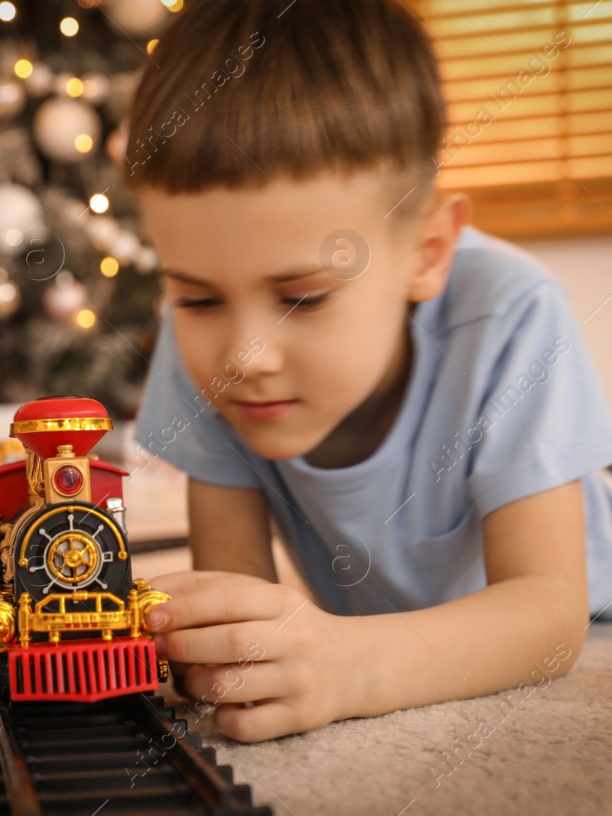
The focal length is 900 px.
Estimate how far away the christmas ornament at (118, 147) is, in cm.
268.9
